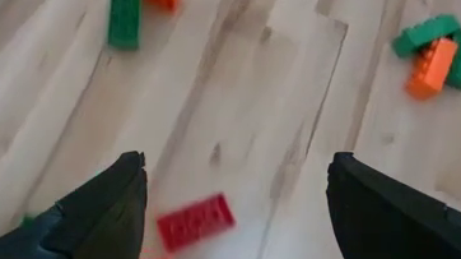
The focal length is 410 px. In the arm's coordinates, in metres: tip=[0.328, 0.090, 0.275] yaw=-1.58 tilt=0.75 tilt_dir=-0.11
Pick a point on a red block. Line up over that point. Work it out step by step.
Red block: pixel (195, 222)
Spot straight below the gripper: (183, 241)
Error right in the picture: about 0.010 m
Error up in the picture: about 0.015 m
Picture right, in the arm's axes = (cos(yaw), sin(yaw)) = (cos(-1.58), sin(-1.58)) = (-0.009, -1.000)
Picture up, in the arm's axes = (-sin(yaw), cos(yaw)) = (1.000, -0.009)
Move = error right * picture right + error up * picture up = 0.010 * (-0.009, -1.000) + 0.015 * (1.000, -0.009) = (0.015, -0.010) m
Target = tip + move = (0.328, 0.090) + (0.015, -0.010) = (0.343, 0.080) m
Length of the move = sqrt(0.015^2 + (-0.010)^2) = 0.018 m
Lined up before moving (within 0.02 m)? 0.018 < 0.02, so yes
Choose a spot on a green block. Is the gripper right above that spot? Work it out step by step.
Green block: pixel (125, 3)
Spot straight below the gripper: (183, 241)
Error right in the picture: about -0.065 m
Error up in the picture: about 0.230 m
Picture right, in the arm's axes = (cos(yaw), sin(yaw)) = (cos(-1.58), sin(-1.58)) = (-0.009, -1.000)
Picture up, in the arm's axes = (-sin(yaw), cos(yaw)) = (1.000, -0.009)
Move = error right * picture right + error up * picture up = -0.065 * (-0.009, -1.000) + 0.230 * (1.000, -0.009) = (0.231, 0.063) m
Target = tip + move = (0.328, 0.090) + (0.231, 0.063) = (0.559, 0.153) m
Length of the move = sqrt(0.231^2 + 0.063^2) = 0.239 m
Lined up (within 0.02 m)? 0.239 >= 0.02, so no
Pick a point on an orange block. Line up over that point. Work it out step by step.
Orange block: pixel (433, 61)
Spot straight below the gripper: (183, 241)
Error right in the picture: about 0.254 m
Error up in the picture: about 0.175 m
Picture right, in the arm's axes = (cos(yaw), sin(yaw)) = (cos(-1.58), sin(-1.58)) = (-0.009, -1.000)
Picture up, in the arm's axes = (-sin(yaw), cos(yaw)) = (1.000, -0.009)
Move = error right * picture right + error up * picture up = 0.254 * (-0.009, -1.000) + 0.175 * (1.000, -0.009) = (0.173, -0.256) m
Target = tip + move = (0.328, 0.090) + (0.173, -0.256) = (0.501, -0.166) m
Length of the move = sqrt(0.173^2 + (-0.256)^2) = 0.309 m
Lined up before moving (within 0.02 m)? 0.309 >= 0.02, so no
